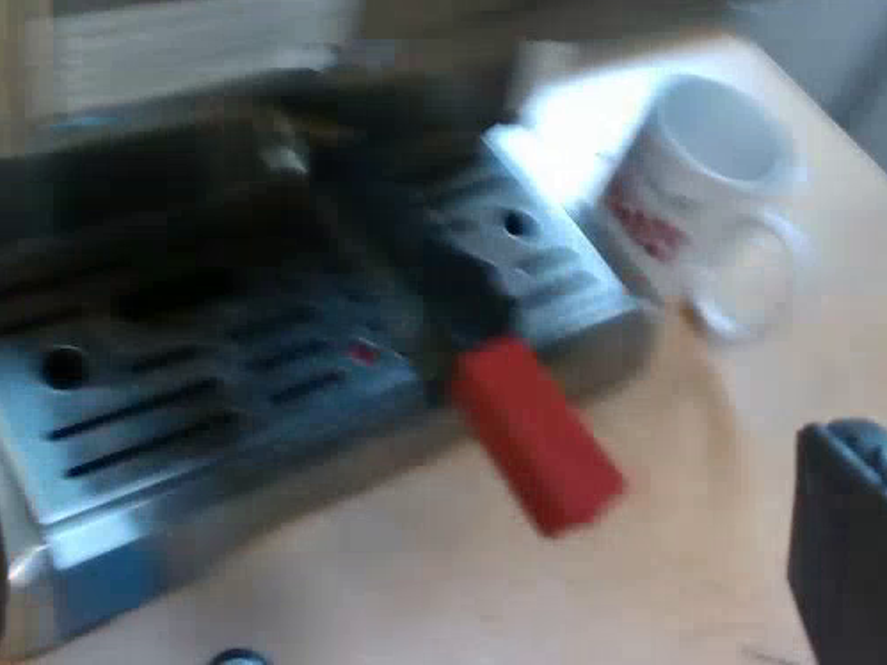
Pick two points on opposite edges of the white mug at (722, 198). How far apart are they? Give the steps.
Real size ≈ 10.5 cm
Endpoints: (670, 296), (767, 116)
Size in the image = √((767 - 670)² + (296 - 116)²) = 204 px
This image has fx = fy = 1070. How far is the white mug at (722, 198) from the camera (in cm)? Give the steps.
Depth = focal length · real size / size in the image = 1070 · 10.5 / 204 = 55.1 cm
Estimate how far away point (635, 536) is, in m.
0.479
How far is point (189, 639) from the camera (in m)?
0.394
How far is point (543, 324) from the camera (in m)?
0.464
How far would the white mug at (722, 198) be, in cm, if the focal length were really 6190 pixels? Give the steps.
Depth = focal length · real size / size in the image = 6190 · 10.5 / 204 = 318.6 cm
